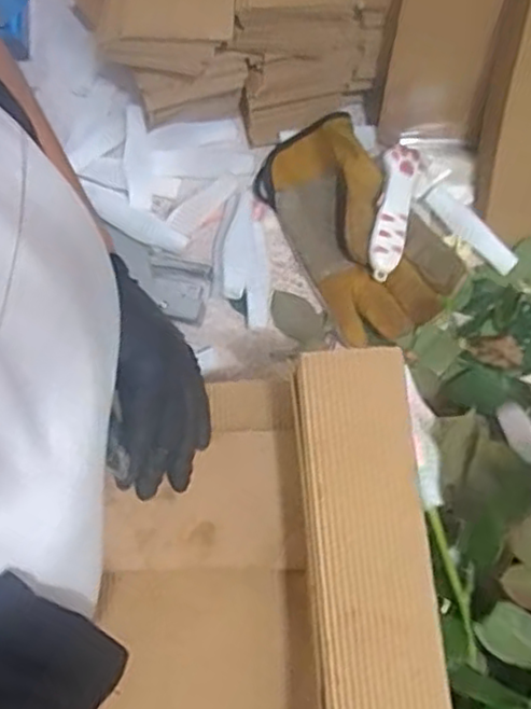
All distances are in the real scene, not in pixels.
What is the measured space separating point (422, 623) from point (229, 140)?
16.88 inches

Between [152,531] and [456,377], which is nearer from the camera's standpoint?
[152,531]

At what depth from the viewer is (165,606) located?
1.477 ft

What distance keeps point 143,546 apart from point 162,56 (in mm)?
342

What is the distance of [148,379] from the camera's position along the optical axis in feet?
1.363

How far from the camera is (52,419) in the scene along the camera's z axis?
0.961 feet

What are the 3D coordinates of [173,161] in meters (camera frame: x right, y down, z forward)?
(-0.077, -0.163, 0.621)

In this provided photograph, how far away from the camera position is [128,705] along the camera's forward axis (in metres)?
0.436

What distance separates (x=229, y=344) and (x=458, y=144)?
260mm

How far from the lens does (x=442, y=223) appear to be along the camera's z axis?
0.614 metres

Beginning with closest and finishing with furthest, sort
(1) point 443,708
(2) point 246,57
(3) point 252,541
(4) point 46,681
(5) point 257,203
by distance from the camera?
1. (4) point 46,681
2. (1) point 443,708
3. (3) point 252,541
4. (2) point 246,57
5. (5) point 257,203

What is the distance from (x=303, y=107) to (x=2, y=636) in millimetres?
493

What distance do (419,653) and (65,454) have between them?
7.63 inches

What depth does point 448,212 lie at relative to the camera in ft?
2.020

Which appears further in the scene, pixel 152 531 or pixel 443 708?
pixel 152 531

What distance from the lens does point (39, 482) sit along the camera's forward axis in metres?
0.281

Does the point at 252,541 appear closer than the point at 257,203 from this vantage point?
Yes

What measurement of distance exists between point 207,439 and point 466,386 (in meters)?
0.234

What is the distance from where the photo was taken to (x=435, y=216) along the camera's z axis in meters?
0.617

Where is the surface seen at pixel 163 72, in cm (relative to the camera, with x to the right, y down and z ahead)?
(-7.7, -21.2, 54.9)

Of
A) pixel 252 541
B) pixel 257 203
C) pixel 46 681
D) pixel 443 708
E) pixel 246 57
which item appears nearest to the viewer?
pixel 46 681

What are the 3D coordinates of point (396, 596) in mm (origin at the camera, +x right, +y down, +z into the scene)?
(63, 116, 371)

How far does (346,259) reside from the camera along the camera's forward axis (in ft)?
1.987
